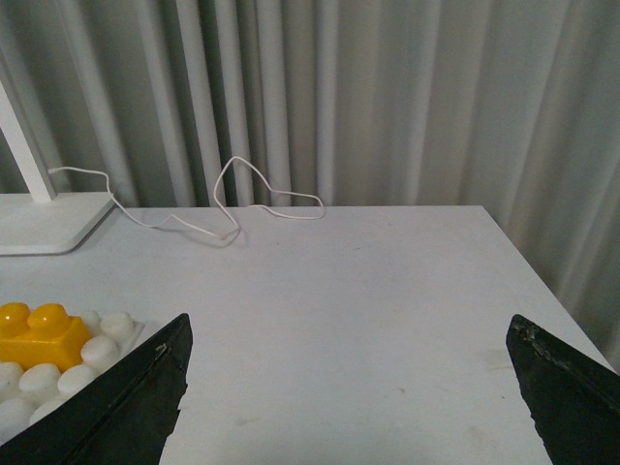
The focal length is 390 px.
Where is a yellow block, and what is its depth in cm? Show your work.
Position in the image: (42, 336)
Opposite edges: (44, 362), (46, 304)
Apparent size = √((46 - 44)² + (362 - 304)²) = 58 px
Real size ≈ 4.5 cm
Depth = focal length × real size / apparent size = 390 × 4.5 / 58 = 30.3 cm
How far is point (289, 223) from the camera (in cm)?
55.1
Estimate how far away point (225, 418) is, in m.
0.29
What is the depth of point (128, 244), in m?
0.51
